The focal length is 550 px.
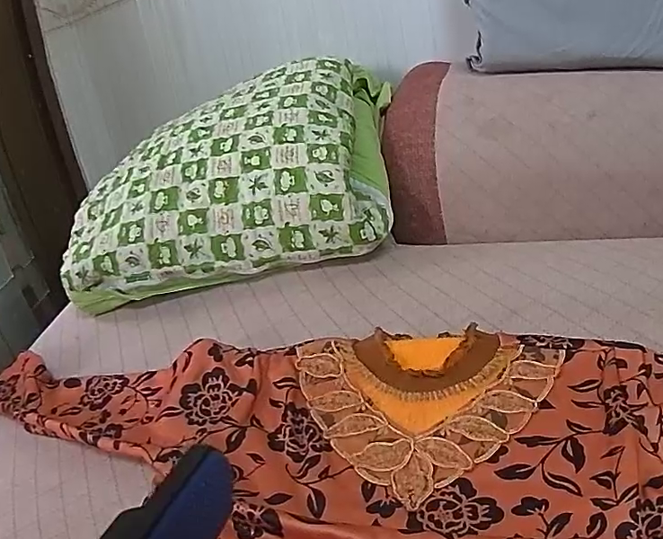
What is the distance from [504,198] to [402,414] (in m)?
0.41

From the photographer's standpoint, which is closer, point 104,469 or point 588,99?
point 104,469

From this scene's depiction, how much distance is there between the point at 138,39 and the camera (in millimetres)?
1187

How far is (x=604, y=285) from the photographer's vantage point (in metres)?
0.63

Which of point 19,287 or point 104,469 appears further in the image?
point 19,287

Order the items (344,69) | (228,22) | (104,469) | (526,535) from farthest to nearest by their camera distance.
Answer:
1. (228,22)
2. (344,69)
3. (104,469)
4. (526,535)

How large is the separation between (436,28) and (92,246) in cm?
71.9

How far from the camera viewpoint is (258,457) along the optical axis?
495 millimetres

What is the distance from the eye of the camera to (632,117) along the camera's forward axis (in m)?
0.70

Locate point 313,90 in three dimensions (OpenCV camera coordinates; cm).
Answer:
(-3.7, -28.4, 85.3)

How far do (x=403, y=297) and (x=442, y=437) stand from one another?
25.8 centimetres

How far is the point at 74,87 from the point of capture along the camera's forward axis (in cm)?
126.0

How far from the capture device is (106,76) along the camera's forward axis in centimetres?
126.3

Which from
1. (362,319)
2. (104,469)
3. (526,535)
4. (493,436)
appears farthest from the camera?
(362,319)

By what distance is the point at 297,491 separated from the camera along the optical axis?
454mm

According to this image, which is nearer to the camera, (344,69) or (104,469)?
(104,469)

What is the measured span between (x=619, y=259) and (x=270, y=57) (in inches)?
32.25

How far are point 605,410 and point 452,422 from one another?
0.14m

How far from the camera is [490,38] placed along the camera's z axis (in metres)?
0.83

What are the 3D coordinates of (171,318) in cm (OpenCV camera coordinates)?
(-23.6, 6.9, 78.2)

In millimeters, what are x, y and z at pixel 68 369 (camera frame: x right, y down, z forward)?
(-387, 137, 727)

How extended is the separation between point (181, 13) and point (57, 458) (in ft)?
3.15

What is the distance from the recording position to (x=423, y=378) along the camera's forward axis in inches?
21.05
